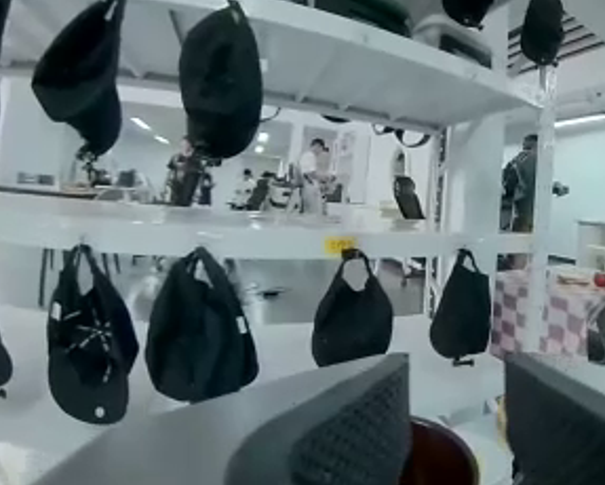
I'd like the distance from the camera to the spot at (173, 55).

About 83.3 cm.

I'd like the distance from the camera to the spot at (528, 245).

About 69.7 cm.

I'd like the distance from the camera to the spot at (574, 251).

About 332.8 cm.

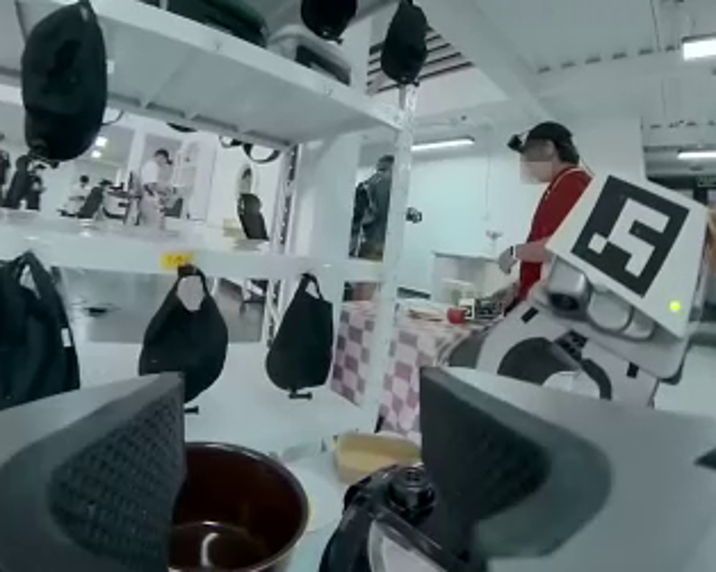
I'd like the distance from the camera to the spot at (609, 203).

About 17.7 cm.

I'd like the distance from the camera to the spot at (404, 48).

About 79.6 cm.

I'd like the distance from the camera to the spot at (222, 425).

About 74.9 cm.

